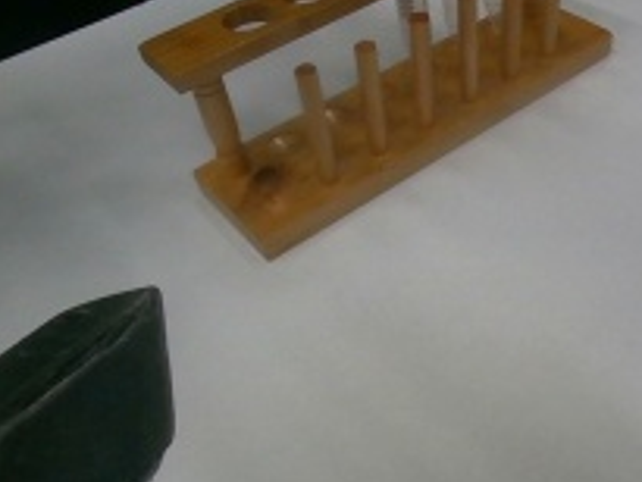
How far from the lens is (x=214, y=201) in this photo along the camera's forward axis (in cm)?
34.4

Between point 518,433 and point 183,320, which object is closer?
point 518,433

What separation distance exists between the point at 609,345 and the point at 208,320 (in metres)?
0.167

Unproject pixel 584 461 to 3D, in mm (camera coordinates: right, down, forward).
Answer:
(91, 77, 222)

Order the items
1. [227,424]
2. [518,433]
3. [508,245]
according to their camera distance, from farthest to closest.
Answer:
[508,245], [227,424], [518,433]

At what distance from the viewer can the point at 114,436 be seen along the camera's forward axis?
76mm

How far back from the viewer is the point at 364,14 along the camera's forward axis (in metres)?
0.465

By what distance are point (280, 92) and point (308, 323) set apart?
0.593 feet

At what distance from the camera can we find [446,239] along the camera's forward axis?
0.308 m

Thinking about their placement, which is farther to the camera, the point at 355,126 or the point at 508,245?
the point at 355,126

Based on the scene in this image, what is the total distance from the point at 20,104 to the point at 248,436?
0.296m

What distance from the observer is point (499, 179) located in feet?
1.081

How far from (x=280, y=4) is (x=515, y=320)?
169 millimetres

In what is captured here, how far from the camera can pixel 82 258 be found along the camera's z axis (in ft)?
1.128

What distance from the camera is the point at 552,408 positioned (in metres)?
0.238

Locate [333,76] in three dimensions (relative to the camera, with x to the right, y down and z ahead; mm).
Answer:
(10, -99, 421)

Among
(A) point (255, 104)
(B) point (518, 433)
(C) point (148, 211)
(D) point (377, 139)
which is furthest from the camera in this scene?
(A) point (255, 104)

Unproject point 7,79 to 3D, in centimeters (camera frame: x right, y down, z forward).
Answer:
(-19.8, -10.3, 48.1)

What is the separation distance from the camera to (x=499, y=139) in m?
0.351

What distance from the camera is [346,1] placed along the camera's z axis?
307mm

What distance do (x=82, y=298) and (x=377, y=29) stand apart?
25.3cm

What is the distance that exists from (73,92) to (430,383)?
31.4 centimetres

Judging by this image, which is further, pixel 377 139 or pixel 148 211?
pixel 148 211
